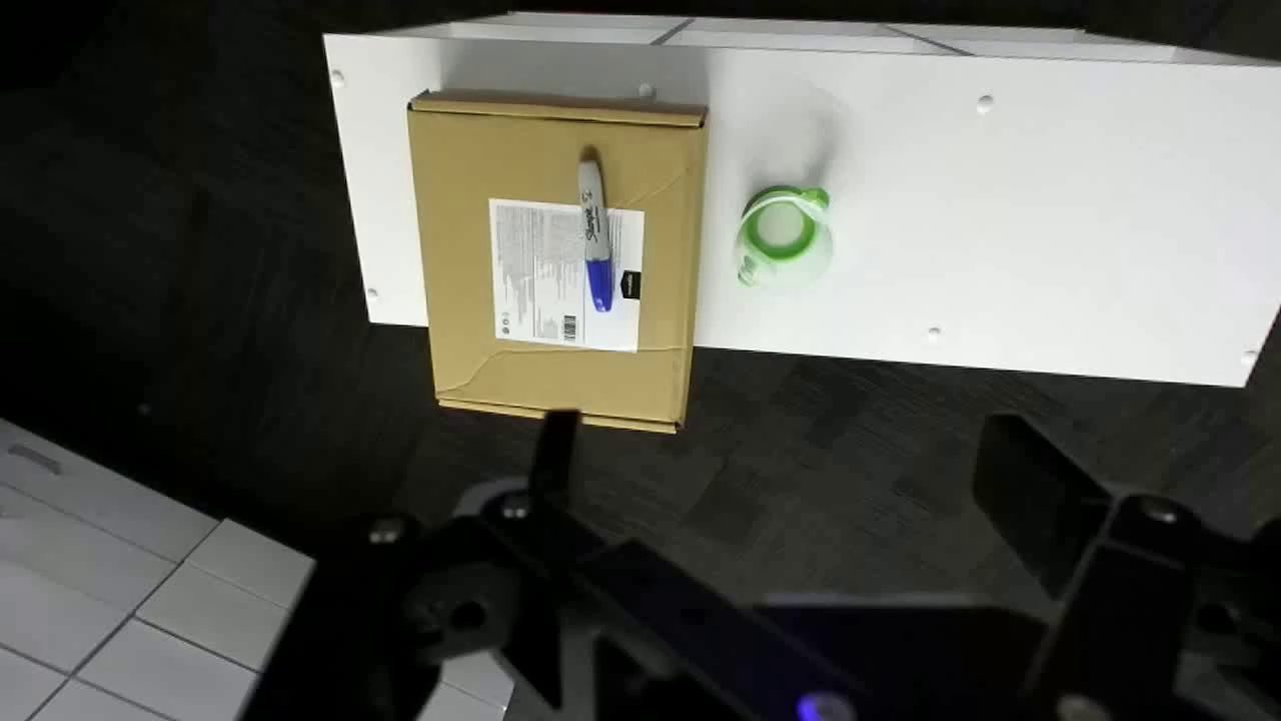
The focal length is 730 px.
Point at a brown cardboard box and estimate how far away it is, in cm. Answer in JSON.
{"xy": [495, 143], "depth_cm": 62.5}
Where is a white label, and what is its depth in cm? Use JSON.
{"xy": [544, 311], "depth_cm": 69.1}
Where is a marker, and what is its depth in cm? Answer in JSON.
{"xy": [597, 246], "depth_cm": 64.9}
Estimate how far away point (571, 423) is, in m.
0.149
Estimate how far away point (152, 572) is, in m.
1.532
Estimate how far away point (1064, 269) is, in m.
0.711
